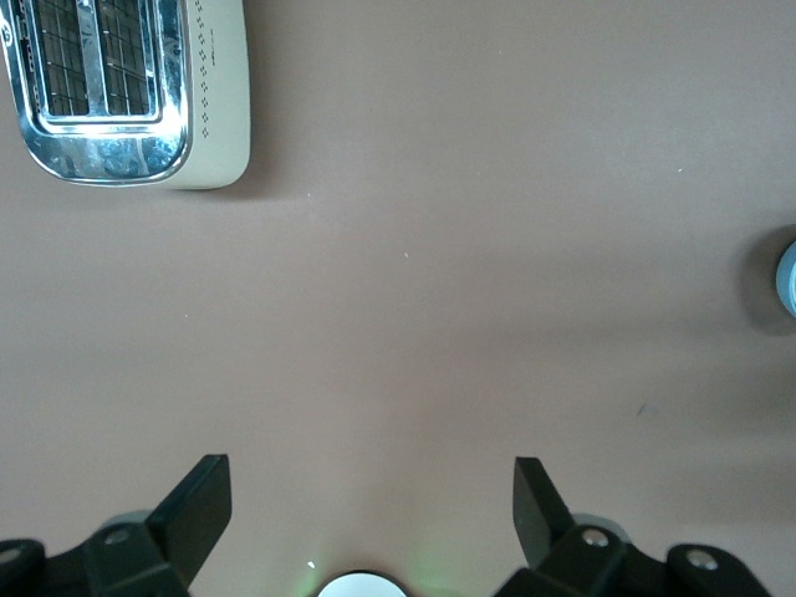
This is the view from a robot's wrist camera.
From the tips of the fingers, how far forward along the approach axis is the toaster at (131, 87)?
Around 0.29 m.
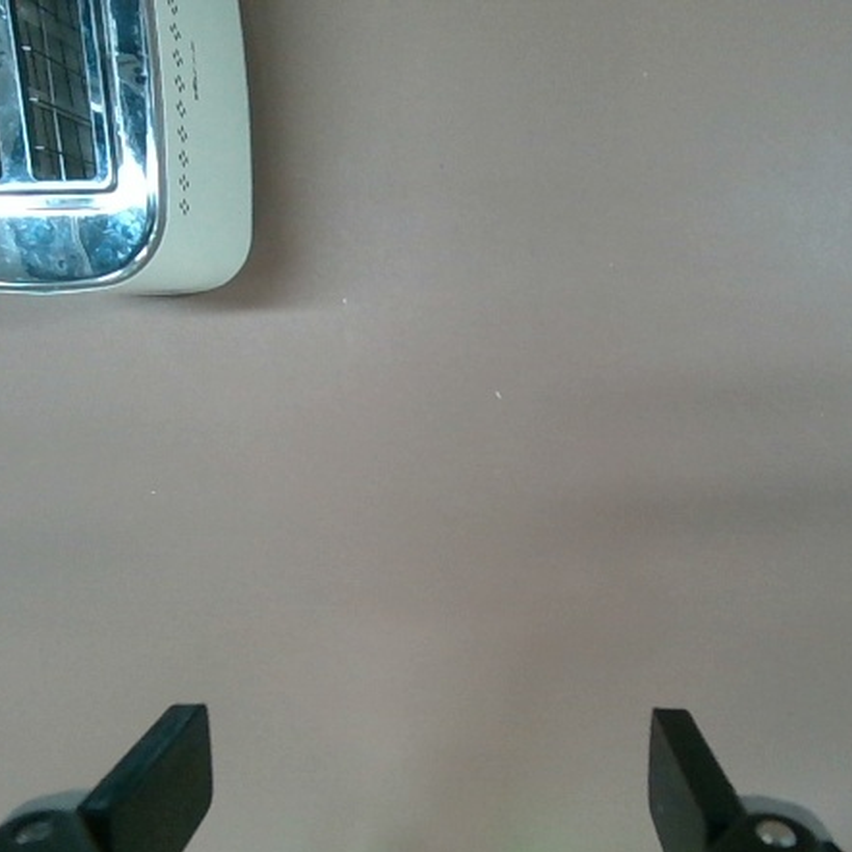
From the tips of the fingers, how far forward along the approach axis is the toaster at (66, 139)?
Around 0.29 m.
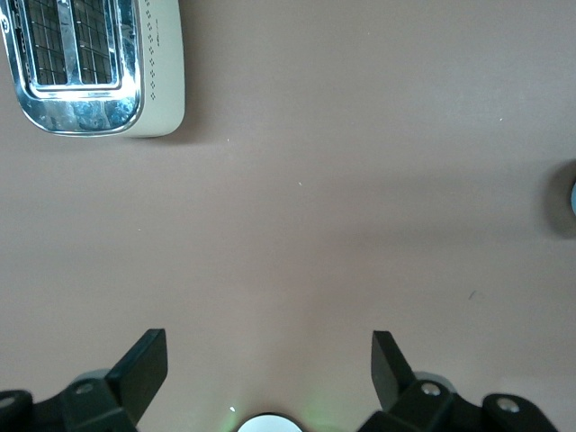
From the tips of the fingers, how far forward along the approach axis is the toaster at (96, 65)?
Around 0.28 m.
